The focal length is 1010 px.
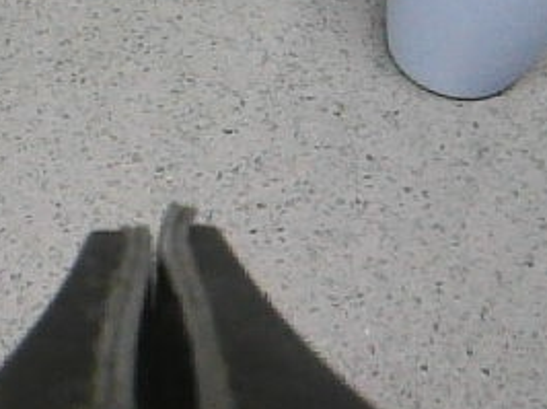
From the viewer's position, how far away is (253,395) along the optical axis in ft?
0.27

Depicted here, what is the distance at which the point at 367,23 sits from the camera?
1.390 ft

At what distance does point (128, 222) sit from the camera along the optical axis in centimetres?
35.1

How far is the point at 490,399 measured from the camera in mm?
339

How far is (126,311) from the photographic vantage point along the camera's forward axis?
0.10 metres

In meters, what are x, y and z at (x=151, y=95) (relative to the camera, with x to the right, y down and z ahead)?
(-0.046, -0.041, 0.383)

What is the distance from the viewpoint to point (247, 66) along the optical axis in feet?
1.31

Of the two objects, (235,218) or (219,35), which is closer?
(235,218)

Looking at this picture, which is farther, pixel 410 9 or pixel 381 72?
pixel 381 72

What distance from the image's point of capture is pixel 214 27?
1.339 ft

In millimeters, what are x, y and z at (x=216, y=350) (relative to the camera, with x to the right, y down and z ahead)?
(-5, 13, 91)

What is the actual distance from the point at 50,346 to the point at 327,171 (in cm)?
28.9

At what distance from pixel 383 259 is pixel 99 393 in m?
0.28

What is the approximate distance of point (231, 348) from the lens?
0.299ft

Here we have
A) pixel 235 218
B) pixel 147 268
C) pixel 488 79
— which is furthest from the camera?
pixel 488 79

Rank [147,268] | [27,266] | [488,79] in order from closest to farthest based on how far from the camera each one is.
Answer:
1. [147,268]
2. [27,266]
3. [488,79]

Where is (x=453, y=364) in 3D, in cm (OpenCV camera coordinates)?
(5.6, 5.0, 34.3)

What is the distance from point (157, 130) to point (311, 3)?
0.321 feet

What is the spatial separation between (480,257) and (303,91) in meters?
0.09

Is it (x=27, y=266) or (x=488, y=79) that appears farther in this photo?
(x=488, y=79)

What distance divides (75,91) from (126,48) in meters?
0.03

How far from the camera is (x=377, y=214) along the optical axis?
0.37 m
